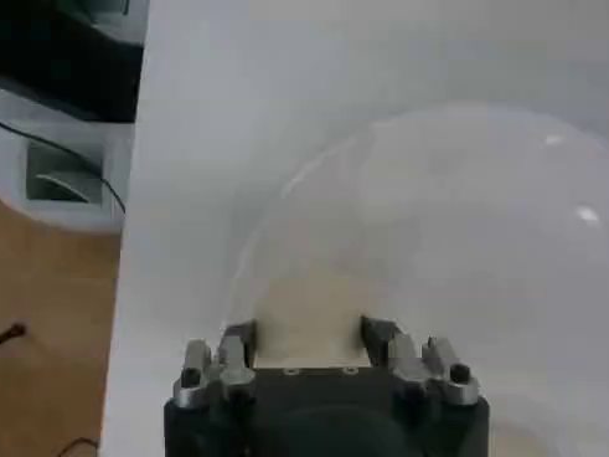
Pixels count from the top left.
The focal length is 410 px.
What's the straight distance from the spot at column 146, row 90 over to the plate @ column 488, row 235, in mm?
Roughly 260 mm
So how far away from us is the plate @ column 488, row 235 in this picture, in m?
Roughly 0.27 m
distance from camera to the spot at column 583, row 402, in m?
Roughly 0.25 m
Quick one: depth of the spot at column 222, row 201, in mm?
Roughly 282 mm
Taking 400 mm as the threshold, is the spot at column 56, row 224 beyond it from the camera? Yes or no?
Yes
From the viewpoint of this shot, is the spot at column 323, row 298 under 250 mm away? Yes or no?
Yes
